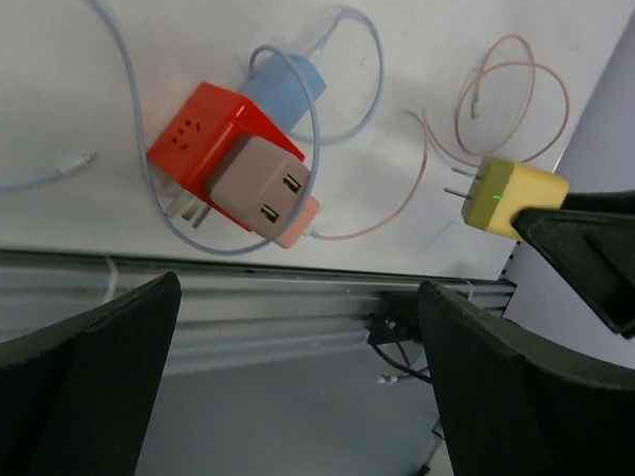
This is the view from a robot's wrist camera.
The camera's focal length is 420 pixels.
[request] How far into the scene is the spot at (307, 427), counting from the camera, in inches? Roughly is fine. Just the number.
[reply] 20
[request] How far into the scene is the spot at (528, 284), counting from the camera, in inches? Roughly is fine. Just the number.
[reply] 29
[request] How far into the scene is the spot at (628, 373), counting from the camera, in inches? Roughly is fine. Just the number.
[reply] 3
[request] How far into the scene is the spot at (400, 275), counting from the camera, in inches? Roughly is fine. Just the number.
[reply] 20
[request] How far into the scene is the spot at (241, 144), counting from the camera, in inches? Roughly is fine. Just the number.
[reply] 8
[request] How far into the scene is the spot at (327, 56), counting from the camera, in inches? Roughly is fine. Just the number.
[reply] 12
